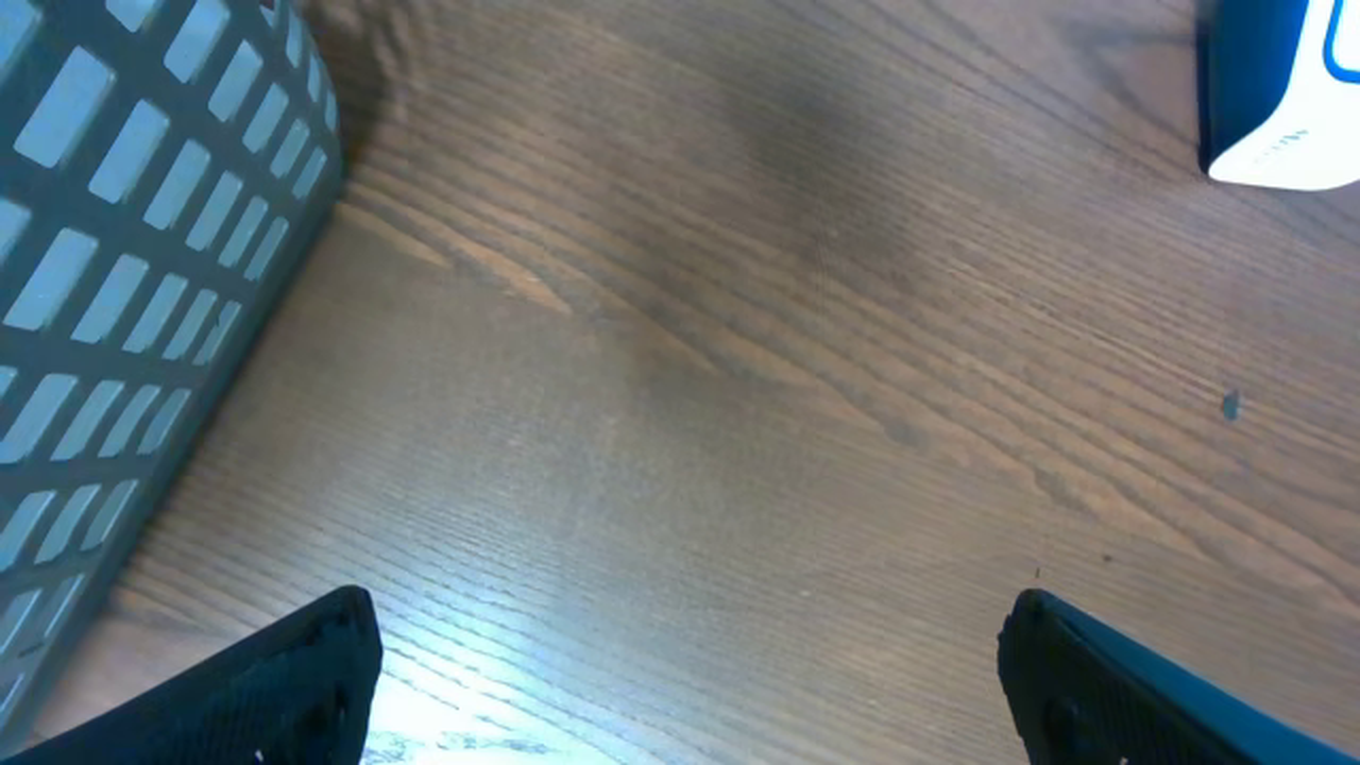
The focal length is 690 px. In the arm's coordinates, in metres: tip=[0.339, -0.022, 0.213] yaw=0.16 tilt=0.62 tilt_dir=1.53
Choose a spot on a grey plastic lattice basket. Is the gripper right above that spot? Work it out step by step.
Grey plastic lattice basket: at (173, 147)
Going straight down, the gripper lands at: (610, 531)
Gap right in the picture ≈ -0.133 m
Gap up in the picture ≈ 0.114 m
Picture right, in the arm's axes = (cos(yaw), sin(yaw)) = (cos(0.16), sin(0.16)) = (0.987, 0.159)
Picture up, in the arm's axes = (-sin(yaw), cos(yaw)) = (-0.159, 0.987)
Move = gap right × picture right + gap up × picture up = -0.133 × (0.987, 0.159) + 0.114 × (-0.159, 0.987) = (-0.149, 0.091) m
New position = tip + move = (0.339, -0.022) + (-0.149, 0.091) = (0.190, 0.069) m
Distance to move = √((-0.149)² + 0.091²) = 0.175 m
Lined up (within 0.02 m)? 0.175 ≥ 0.02, so no
